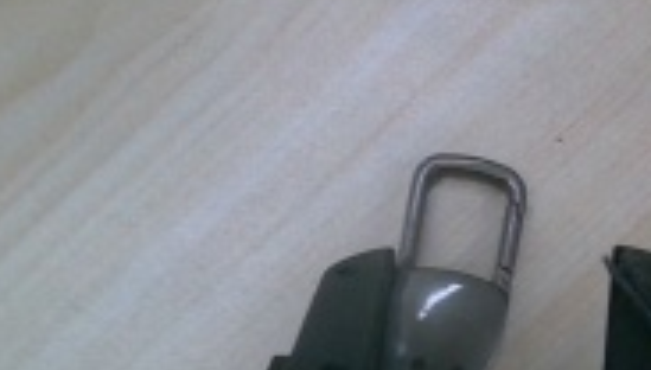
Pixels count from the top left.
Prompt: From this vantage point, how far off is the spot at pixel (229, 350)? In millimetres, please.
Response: Maybe 142 millimeters.

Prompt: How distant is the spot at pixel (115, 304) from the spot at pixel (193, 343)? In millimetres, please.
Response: Best guess: 16 millimeters.

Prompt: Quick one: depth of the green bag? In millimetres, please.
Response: I don't see the green bag anywhere in the frame.

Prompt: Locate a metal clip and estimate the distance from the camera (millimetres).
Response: (464, 218), 143 millimeters

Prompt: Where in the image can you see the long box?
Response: I can't see the long box here.

